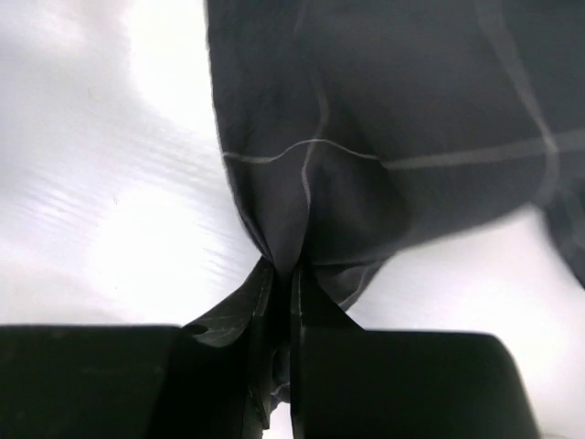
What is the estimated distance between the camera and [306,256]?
15.3 cm

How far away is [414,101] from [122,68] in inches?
5.78

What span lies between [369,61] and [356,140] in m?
0.039

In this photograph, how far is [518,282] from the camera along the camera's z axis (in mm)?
222

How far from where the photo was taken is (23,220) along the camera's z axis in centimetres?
19.3

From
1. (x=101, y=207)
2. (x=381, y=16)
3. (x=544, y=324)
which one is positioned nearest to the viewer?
(x=381, y=16)

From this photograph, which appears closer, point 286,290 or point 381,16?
point 286,290

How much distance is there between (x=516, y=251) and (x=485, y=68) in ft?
0.358

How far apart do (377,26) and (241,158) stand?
9.2cm

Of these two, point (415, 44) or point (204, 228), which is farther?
point (204, 228)

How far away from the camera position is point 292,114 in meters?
0.181

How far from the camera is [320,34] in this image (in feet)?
0.571

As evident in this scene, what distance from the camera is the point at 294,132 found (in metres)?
0.180

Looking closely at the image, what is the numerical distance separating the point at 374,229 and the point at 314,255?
0.123ft

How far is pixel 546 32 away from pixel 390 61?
77 millimetres

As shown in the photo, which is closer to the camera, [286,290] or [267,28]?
[286,290]

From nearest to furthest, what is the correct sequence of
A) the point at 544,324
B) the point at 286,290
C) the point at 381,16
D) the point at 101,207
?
the point at 286,290, the point at 381,16, the point at 101,207, the point at 544,324

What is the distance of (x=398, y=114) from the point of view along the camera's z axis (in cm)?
18.5

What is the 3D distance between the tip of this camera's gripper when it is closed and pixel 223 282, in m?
0.075

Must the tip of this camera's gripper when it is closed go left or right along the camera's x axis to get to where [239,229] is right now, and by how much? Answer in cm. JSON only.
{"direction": "left", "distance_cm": 2.9}

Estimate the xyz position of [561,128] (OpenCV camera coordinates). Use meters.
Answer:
(0.139, -0.047, 0.189)

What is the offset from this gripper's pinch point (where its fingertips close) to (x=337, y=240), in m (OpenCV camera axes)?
(0.024, -0.007, 0.028)

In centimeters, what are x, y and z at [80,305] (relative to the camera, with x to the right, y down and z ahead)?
(-13.0, 5.3, 21.0)

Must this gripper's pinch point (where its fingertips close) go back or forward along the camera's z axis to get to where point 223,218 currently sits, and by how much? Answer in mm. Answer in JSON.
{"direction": "forward", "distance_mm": 50}

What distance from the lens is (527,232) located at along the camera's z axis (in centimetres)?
21.2

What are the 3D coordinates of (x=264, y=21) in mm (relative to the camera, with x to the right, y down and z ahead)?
(-17, -94, 172)

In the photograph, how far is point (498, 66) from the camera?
18.1 centimetres
